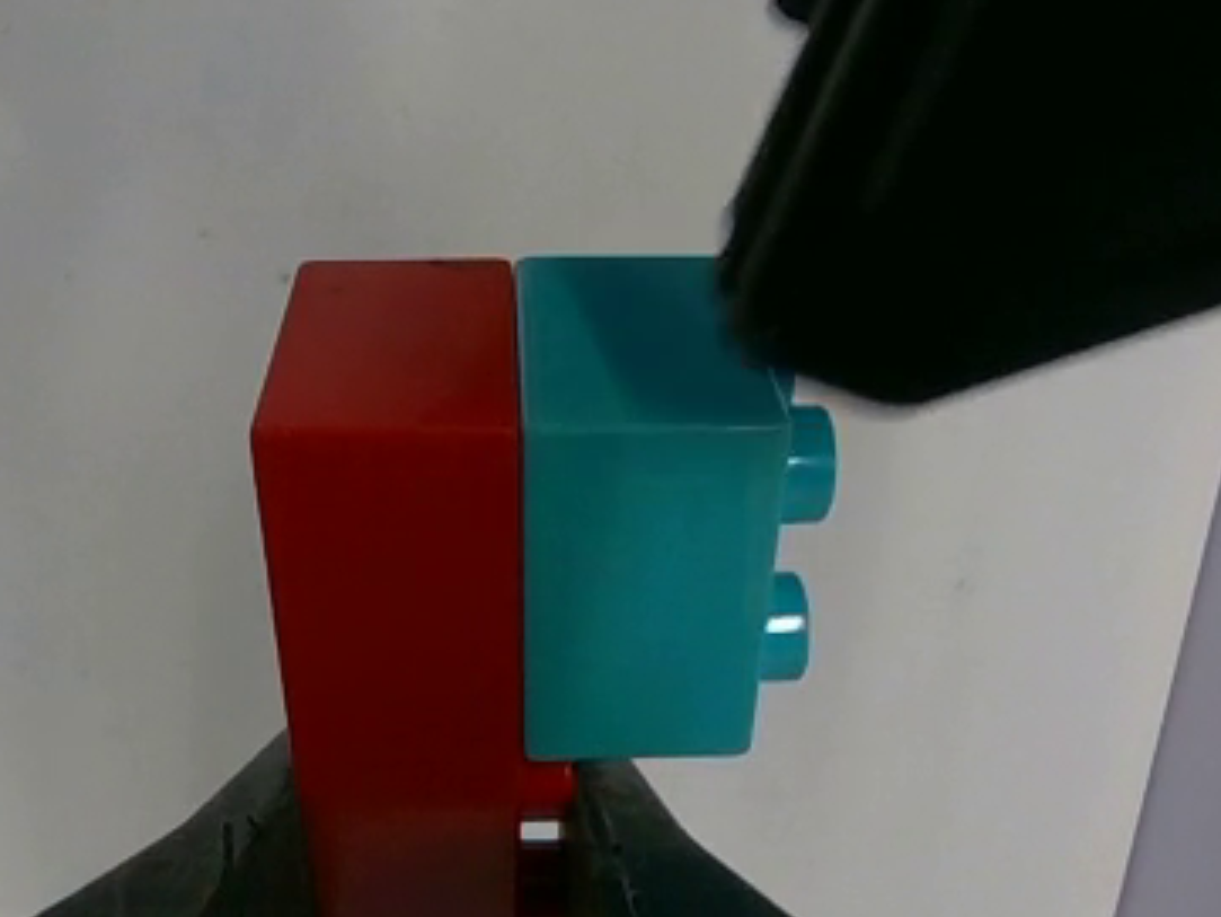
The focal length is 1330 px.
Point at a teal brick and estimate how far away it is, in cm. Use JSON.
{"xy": [667, 451], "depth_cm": 9.5}
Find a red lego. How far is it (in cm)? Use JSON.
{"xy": [390, 400], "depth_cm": 9.7}
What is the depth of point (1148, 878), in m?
0.576
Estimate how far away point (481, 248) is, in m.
0.354
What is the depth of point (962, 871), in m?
0.520
